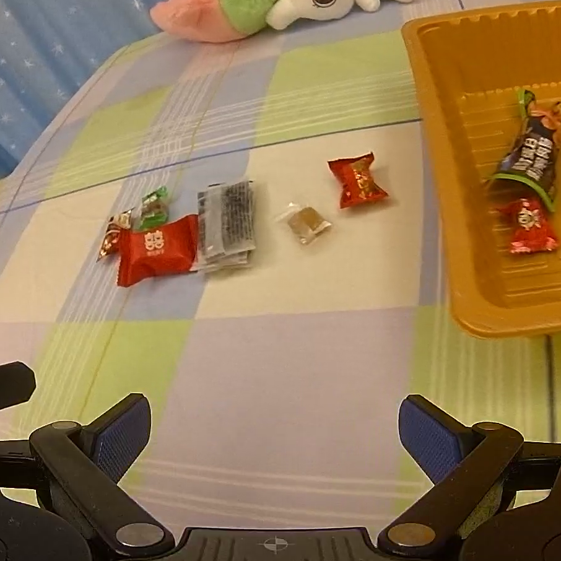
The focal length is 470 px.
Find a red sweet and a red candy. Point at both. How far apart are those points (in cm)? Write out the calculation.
Red sweet: at (168, 249), depth ≈ 33.4 cm
Red candy: at (532, 229), depth ≈ 23.2 cm
Difference across the image ≈ 22.2 cm
Depth difference = 33.4 − 23.2 = 10.2 cm
Distance = √(difference across the image² + depth difference²) = √(22.2² + 10.2²) = 24.4 cm
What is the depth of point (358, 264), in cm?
28.7
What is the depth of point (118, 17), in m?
0.788
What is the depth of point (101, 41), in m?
0.848
